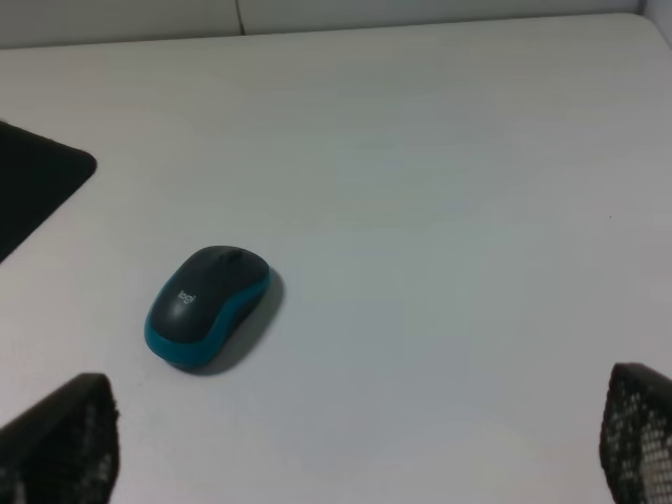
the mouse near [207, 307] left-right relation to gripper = left
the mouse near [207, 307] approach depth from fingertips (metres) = 0.258
